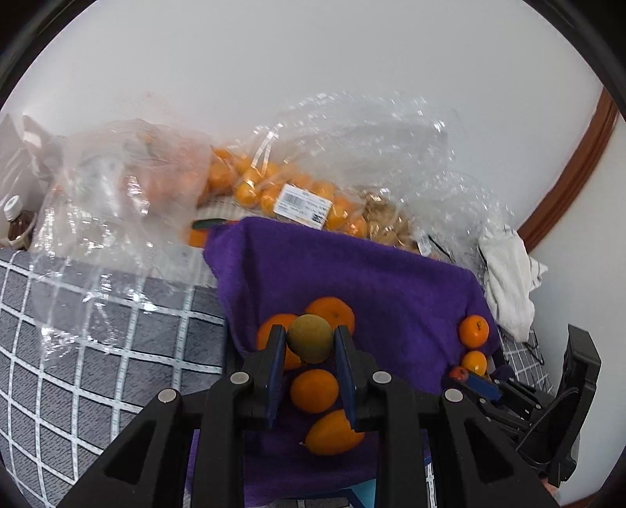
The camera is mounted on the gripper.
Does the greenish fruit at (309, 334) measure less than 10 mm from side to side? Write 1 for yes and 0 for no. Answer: 0
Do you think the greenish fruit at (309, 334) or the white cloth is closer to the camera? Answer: greenish fruit
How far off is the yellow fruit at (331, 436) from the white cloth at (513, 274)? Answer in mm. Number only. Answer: 395
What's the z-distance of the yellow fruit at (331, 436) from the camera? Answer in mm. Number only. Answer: 126
